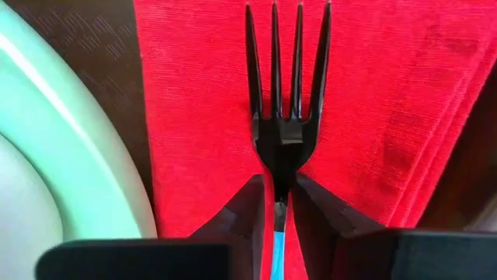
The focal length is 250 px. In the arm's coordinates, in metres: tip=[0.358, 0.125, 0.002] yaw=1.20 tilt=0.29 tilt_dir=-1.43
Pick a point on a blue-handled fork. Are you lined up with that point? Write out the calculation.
Blue-handled fork: pixel (284, 149)
Going straight down, the gripper lands at: (279, 185)
Offset right in the picture ≈ 0.002 m
Offset up in the picture ≈ 0.021 m
Picture right, in the arm's axes = (cos(yaw), sin(yaw)) = (cos(1.20), sin(1.20)) = (0.362, 0.932)
Picture up, in the arm's axes = (-sin(yaw), cos(yaw)) = (-0.932, 0.362)
Move = offset right · picture right + offset up · picture up = 0.002 · (0.362, 0.932) + 0.021 · (-0.932, 0.362) = (-0.019, 0.009) m
New position = tip + move = (0.358, 0.125) + (-0.019, 0.009) = (0.339, 0.134) m
Distance to move = √((-0.019)² + 0.009²) = 0.021 m
Lined up (within 0.02 m)? 0.021 ≥ 0.02, so no
